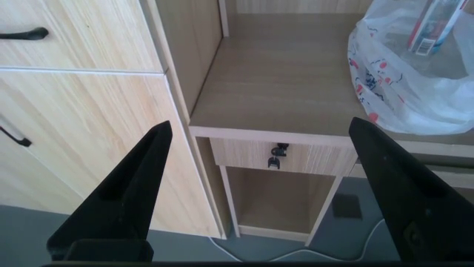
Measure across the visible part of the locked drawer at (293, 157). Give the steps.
Actual size: about 28.1 cm
Edges: (213, 151), (354, 162)
Apparent size = sqrt((354 - 213)^2 + (162 - 151)^2) = 141 px
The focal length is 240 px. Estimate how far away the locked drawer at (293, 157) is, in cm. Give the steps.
Distance from the camera = focal length * actual size / apparent size = 240 * 28.1 / 141 = 47.8 cm
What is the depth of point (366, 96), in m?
0.42
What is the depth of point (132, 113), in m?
0.43
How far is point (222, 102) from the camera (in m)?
0.47
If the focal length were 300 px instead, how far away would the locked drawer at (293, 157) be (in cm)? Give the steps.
Distance from the camera = focal length * actual size / apparent size = 300 * 28.1 / 141 = 59.8 cm
